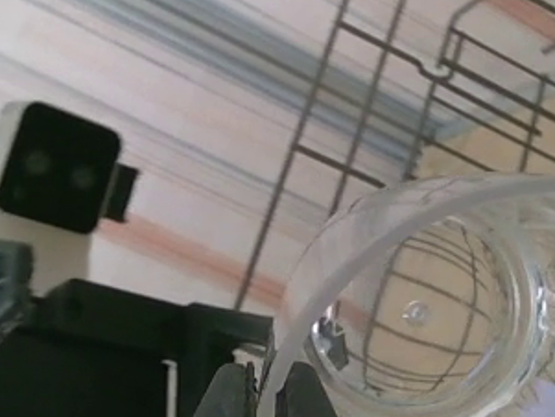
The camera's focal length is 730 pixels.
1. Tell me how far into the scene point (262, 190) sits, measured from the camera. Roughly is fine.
871 millimeters
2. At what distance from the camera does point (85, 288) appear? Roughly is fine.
242 millimeters
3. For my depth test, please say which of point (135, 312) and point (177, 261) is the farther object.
point (177, 261)
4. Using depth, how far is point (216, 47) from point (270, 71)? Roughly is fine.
71 millimeters
